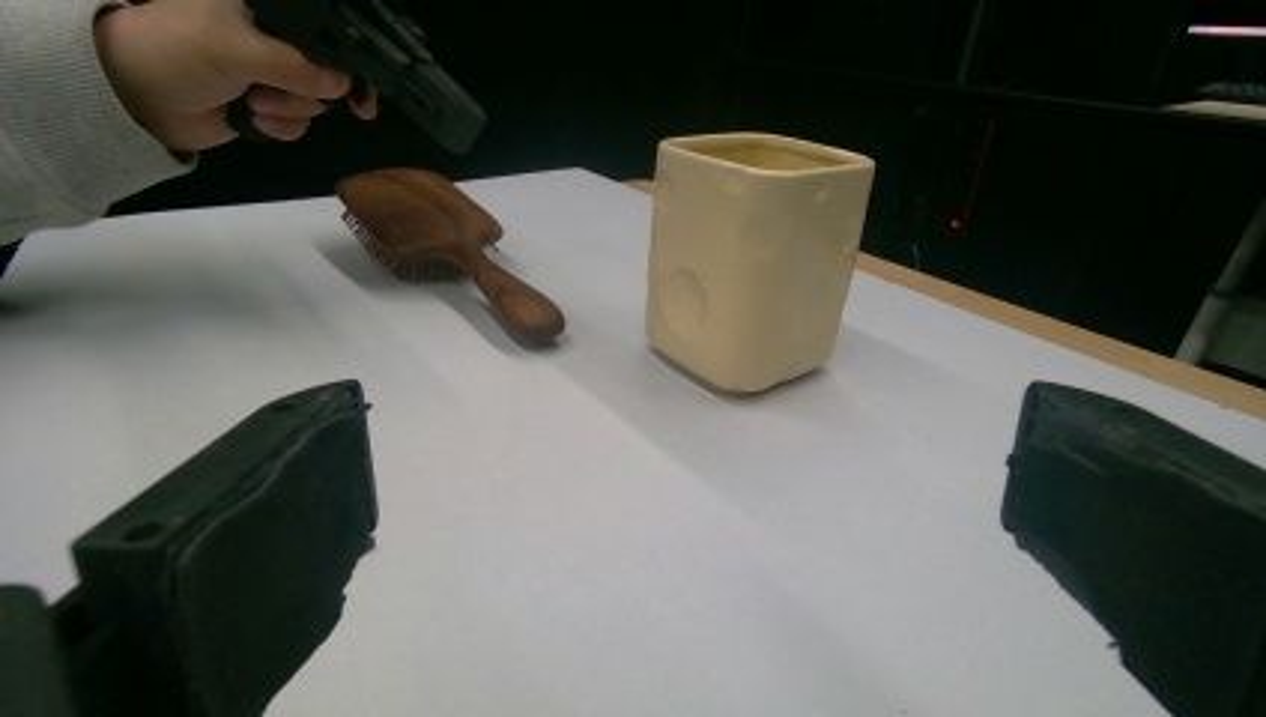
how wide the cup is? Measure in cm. About 9.8 cm, judging by the image.
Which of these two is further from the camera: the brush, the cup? The brush.
